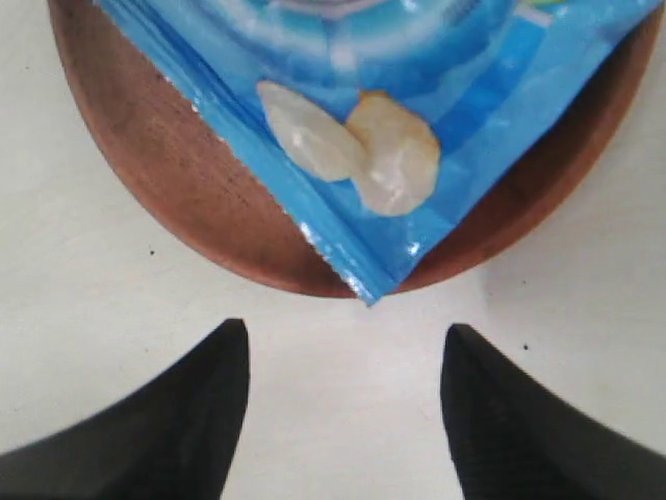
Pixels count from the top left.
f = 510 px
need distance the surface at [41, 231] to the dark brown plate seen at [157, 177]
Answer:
about 74 millimetres
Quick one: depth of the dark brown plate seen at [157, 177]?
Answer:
about 152 millimetres
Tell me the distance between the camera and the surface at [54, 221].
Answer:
about 191 millimetres
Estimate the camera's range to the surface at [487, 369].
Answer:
about 93 millimetres
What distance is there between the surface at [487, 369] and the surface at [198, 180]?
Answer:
about 99 millimetres
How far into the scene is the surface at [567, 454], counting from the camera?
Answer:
about 66 millimetres
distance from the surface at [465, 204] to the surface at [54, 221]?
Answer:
about 155 millimetres
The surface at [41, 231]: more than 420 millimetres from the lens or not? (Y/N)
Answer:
N
